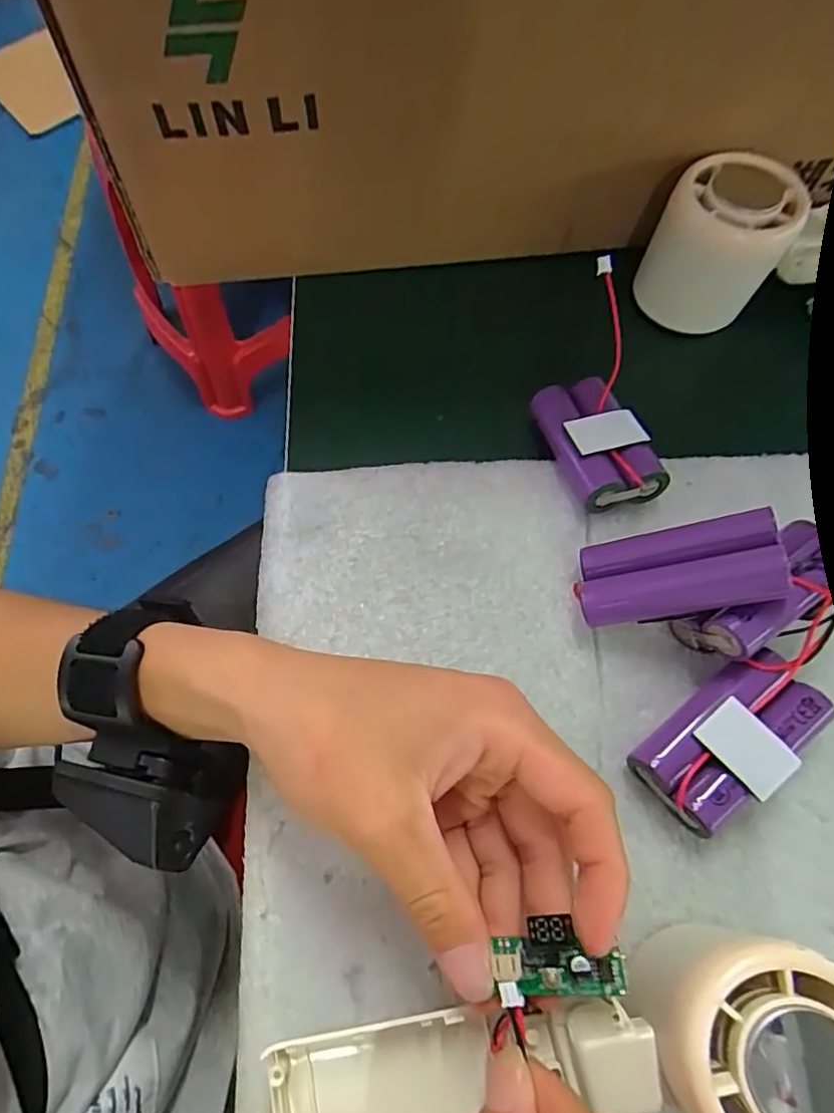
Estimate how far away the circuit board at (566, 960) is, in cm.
16.6
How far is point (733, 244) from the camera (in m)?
0.262
